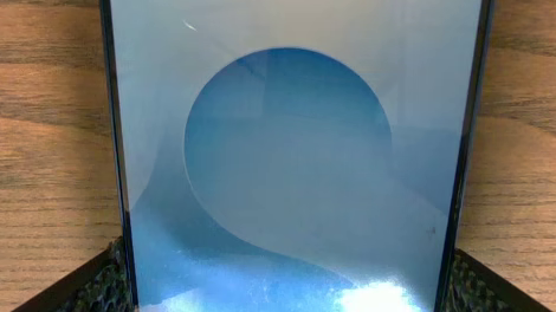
**Need depth of the surface at column 199, row 246 from the camera. [inches] Answer in JSON.**
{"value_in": 3.5}

**how far away is the surface at column 483, row 150 from the camera in this shot
[inches] Answer in JSON.**
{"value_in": 3.4}

**Going by depth from the camera, is the surface at column 45, row 225 the nearer one relative to the surface at column 400, row 76? Answer in JSON.**
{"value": false}

**How far from the camera would you say the surface at column 141, row 78 is? [inches] Answer in JSON.**
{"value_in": 3.0}

**Distance between the surface at column 141, row 78 and the surface at column 114, row 262 please
[inches] Answer in JSON.**
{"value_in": 1.7}

**the depth at the surface at column 114, row 262? [inches] Answer in JSON.**
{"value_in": 3.5}

**Could you estimate how far the surface at column 189, row 268 is from the camera? [inches] Answer in JSON.**
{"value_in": 3.6}

